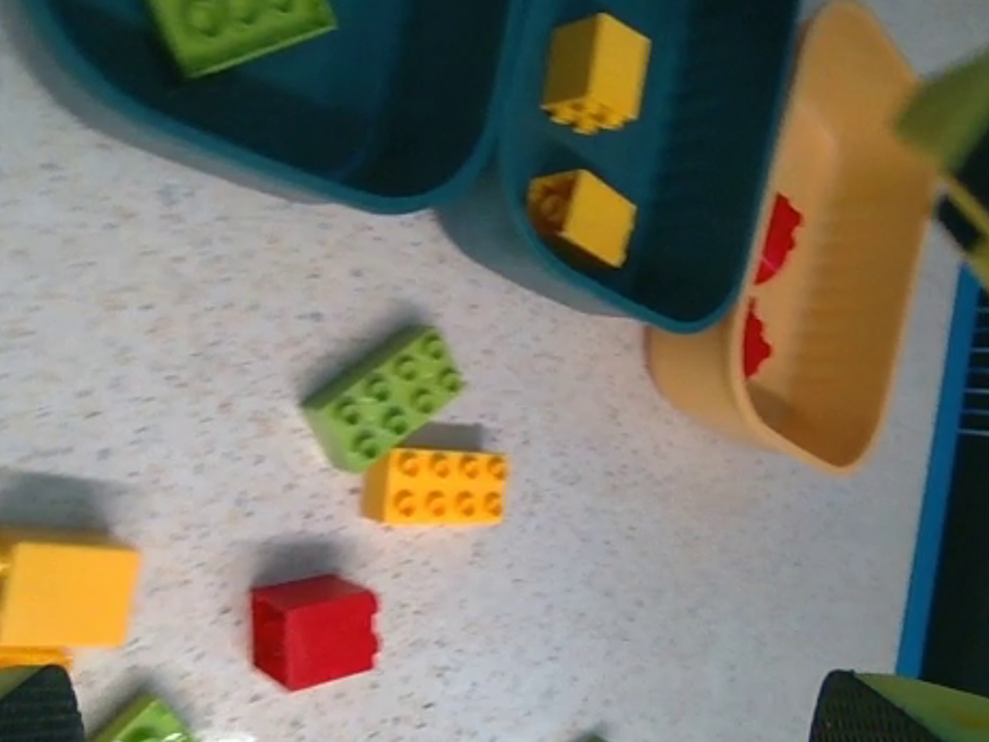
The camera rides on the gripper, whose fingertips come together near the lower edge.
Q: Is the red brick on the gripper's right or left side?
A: left
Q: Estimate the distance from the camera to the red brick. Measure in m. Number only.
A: 0.307
